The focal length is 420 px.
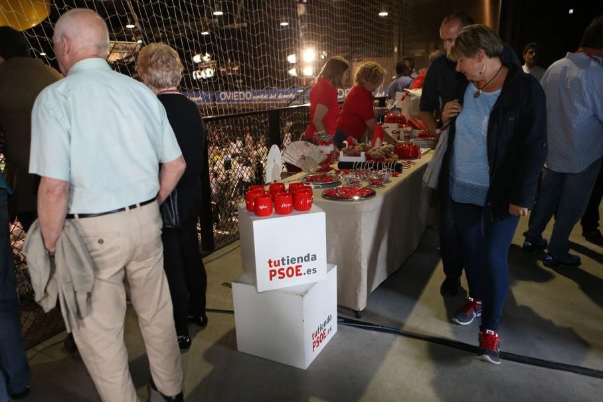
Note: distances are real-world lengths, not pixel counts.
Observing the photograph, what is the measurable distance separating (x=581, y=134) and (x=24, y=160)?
3.07 m

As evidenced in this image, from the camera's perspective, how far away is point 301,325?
181 centimetres

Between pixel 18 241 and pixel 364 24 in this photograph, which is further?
pixel 364 24

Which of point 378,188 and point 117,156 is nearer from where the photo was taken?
point 117,156

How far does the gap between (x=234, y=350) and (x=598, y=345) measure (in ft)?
5.75

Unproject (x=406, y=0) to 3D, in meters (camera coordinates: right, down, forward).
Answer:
(2.42, -4.61, 9.75)

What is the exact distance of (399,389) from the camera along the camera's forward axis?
5.71 ft

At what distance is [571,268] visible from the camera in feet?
9.39

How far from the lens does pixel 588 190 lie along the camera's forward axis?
9.10ft

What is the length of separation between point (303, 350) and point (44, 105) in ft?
4.47

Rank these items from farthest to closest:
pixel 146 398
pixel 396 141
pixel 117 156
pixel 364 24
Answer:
1. pixel 364 24
2. pixel 396 141
3. pixel 146 398
4. pixel 117 156

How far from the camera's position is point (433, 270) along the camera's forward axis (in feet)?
9.46

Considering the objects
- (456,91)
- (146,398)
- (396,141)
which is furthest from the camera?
(396,141)

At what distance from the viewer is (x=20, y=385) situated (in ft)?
5.70

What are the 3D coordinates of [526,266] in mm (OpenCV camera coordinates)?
(1566, 456, 2931)

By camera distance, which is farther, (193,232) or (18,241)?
(18,241)

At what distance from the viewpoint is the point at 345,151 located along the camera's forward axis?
9.58 feet

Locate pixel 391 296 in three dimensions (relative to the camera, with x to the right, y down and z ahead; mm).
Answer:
(540, 577, 2515)

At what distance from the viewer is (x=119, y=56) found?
4.13m

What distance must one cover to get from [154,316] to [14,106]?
1.07m

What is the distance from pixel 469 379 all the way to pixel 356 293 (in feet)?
2.19

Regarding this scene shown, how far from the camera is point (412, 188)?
280 cm

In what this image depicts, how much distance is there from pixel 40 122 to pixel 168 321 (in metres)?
0.83
